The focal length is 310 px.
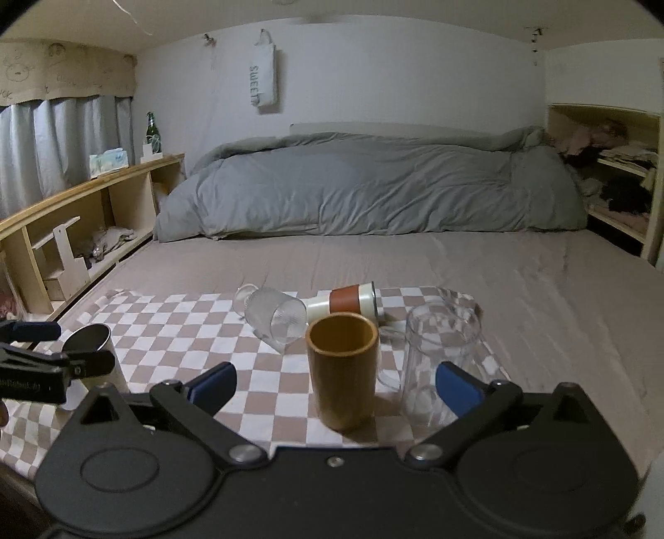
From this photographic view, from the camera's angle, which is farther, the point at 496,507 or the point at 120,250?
the point at 120,250

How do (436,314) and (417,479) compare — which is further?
(436,314)

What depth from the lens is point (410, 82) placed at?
3.872 feet

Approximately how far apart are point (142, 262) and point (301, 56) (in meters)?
1.105

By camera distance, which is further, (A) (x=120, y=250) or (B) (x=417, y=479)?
(A) (x=120, y=250)

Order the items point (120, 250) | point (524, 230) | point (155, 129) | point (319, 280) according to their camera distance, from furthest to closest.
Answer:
1. point (155, 129)
2. point (524, 230)
3. point (120, 250)
4. point (319, 280)

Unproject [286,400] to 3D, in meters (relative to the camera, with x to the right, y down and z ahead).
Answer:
(-0.063, 0.138, 0.356)

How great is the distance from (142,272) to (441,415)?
0.907 m

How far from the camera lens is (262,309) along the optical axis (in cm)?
43.7

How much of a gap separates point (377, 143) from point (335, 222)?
0.464 meters

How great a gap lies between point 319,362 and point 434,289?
37.4cm

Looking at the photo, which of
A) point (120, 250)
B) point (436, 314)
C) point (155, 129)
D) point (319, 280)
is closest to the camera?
point (436, 314)

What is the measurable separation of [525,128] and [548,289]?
1.057m

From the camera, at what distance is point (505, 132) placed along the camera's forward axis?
1.268 metres

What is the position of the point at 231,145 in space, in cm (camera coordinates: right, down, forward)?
(-47.1, -62.4, 120.3)

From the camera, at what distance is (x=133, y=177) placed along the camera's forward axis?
3.349 feet

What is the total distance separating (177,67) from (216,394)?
1664mm

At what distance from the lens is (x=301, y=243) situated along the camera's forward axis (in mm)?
1037

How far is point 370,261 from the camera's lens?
2.917 feet

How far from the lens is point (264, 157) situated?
1.165 m

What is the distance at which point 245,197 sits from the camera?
1048 mm

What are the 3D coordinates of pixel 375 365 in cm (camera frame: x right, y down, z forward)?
(3.5, 7.6, 29.1)

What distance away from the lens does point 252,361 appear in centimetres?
41.7
